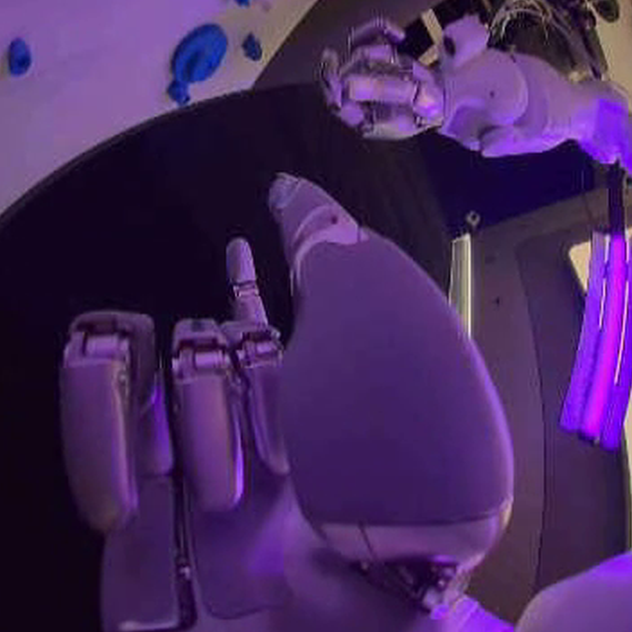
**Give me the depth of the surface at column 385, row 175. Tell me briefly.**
Around 127.1 cm.

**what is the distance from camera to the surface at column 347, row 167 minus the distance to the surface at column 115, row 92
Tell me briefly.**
Just about 88.0 cm.

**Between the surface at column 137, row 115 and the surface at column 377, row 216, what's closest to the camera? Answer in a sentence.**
The surface at column 137, row 115 is nearer.

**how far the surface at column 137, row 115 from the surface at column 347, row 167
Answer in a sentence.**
I'd say 96.9 cm.

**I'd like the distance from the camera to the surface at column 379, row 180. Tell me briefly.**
Maybe 120.9 cm.

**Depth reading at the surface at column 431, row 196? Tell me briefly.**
Looks like 185.1 cm.

